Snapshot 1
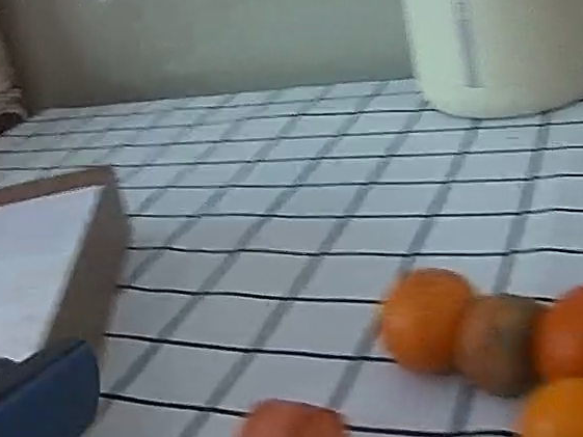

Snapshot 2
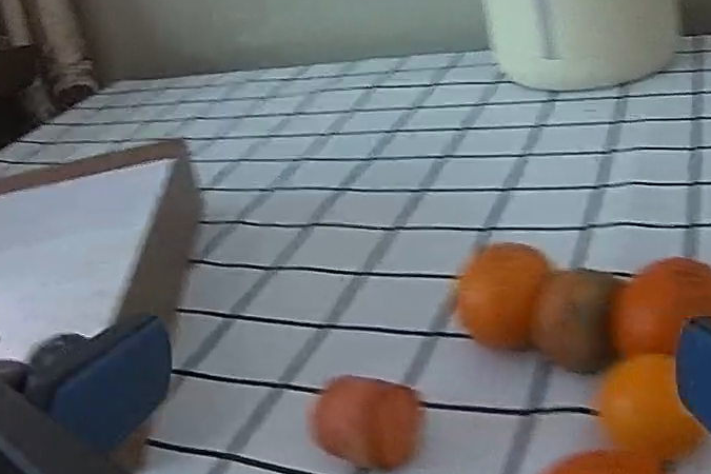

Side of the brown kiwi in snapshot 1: right.
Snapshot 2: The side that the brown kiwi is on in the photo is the right.
